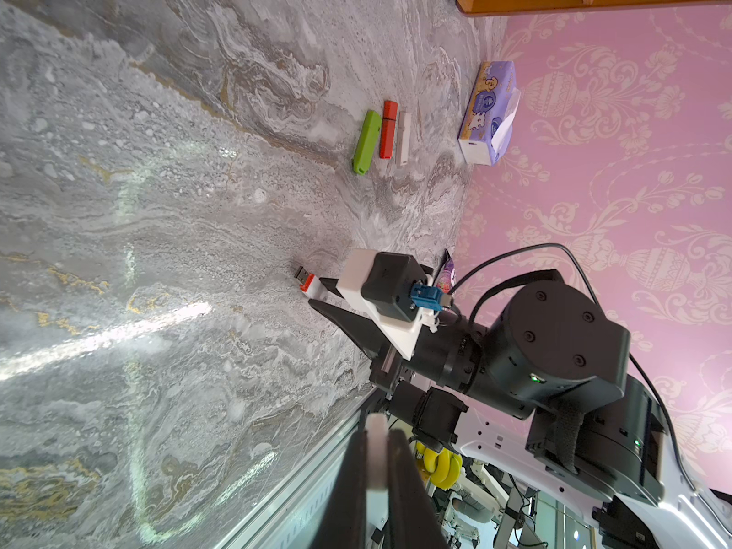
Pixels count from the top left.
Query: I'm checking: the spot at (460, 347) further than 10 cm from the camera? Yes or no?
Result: Yes.
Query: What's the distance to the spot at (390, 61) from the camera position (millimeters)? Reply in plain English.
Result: In this image, the depth of the spot at (390, 61) is roughly 312 mm.
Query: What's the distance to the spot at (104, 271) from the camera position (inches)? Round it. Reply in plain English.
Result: The spot at (104, 271) has a depth from the camera of 6 in.
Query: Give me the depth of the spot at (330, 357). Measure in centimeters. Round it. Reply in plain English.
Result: Looking through the camera, the spot at (330, 357) is about 38 cm away.
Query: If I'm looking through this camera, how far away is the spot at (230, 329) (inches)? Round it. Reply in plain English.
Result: The distance from the camera to the spot at (230, 329) is 9 in.
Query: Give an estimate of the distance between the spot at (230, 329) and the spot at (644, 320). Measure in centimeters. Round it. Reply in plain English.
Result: The estimated distance from the spot at (644, 320) to the spot at (230, 329) is 77 cm.
